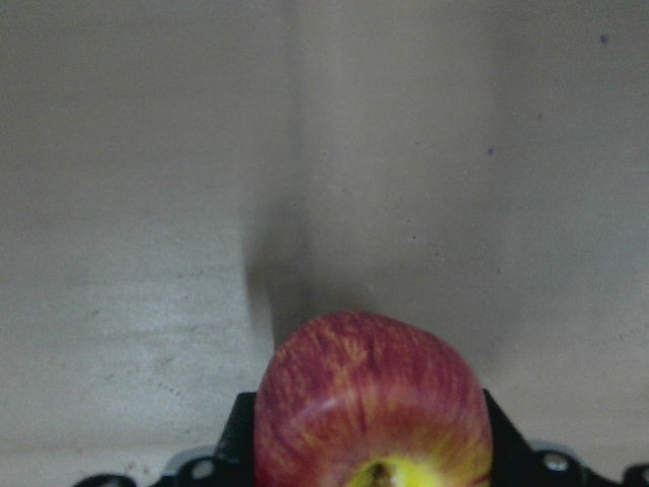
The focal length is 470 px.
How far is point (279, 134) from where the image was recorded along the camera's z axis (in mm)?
147

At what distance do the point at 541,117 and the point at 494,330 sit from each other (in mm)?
72

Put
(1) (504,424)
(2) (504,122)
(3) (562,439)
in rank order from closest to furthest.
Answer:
(1) (504,424)
(2) (504,122)
(3) (562,439)

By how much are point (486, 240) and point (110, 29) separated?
0.134 metres

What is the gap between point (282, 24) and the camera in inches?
5.53

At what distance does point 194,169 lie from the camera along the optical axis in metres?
0.148

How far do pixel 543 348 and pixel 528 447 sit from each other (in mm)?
57

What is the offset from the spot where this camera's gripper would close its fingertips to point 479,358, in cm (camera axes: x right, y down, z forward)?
(4.1, -1.8, 0.5)

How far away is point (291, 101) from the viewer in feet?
0.477

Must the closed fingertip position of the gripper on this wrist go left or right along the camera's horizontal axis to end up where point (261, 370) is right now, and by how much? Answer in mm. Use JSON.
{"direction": "left", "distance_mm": 35}

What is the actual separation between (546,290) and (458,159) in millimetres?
55

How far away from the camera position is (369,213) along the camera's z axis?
0.502 feet

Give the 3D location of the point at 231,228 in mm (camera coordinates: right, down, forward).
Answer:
(-32, -4, 153)

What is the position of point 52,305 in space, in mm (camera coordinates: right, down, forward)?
(-93, 22, 156)

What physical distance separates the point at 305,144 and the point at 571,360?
0.120 metres

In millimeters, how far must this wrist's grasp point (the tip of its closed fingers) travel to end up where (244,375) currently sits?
43

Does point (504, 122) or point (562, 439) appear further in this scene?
point (562, 439)

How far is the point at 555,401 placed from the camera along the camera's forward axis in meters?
0.169

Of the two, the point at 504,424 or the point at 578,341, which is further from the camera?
the point at 578,341

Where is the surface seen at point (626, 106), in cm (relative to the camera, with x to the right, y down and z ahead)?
(9.4, -4.3, 14.9)

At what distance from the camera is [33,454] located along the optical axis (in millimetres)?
167

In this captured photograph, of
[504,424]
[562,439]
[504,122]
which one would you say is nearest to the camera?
[504,424]

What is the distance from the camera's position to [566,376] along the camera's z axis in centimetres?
16.7

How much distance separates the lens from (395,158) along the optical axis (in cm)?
15.0

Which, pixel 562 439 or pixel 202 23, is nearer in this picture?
pixel 202 23

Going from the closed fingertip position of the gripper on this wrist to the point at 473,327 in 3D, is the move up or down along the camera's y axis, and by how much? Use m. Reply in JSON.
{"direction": "up", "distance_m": 0.030}
